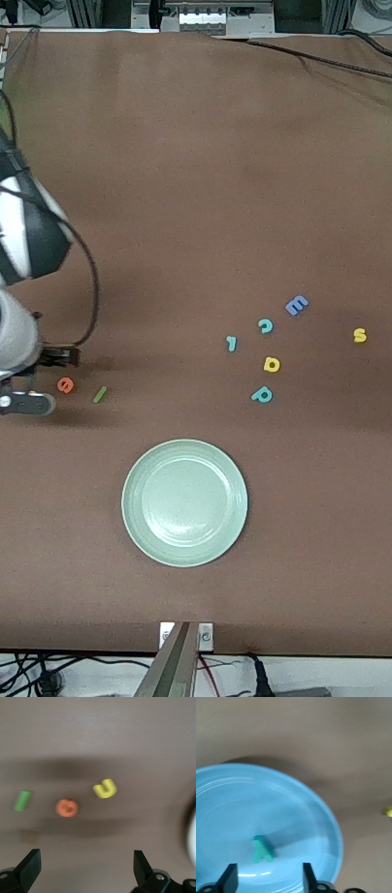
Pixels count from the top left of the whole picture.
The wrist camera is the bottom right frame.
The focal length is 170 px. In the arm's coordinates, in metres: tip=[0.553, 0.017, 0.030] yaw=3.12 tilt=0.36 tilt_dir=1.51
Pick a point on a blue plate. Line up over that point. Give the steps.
Blue plate: pixel (204, 812)
Spot straight below the gripper: (271, 851)
Error right in the picture ≈ -0.065 m
Error up in the picture ≈ 0.048 m
Picture right, in the arm's axes = (cos(yaw), sin(yaw)) = (cos(3.12), sin(3.12)) = (-1.000, 0.022)
Picture up, in the arm's axes = (-sin(yaw), cos(yaw)) = (-0.022, -1.000)
Move = error right · picture right + error up · picture up = -0.065 · (-1.000, 0.022) + 0.048 · (-0.022, -1.000) = (0.064, -0.049) m
Goal = tip + move = (0.553, 0.017) + (0.064, -0.049) = (0.617, -0.032) m
Length of the move = √(0.064² + (-0.049)²) = 0.081 m
Already lined up (within 0.02 m)? 0.081 ≥ 0.02, so no
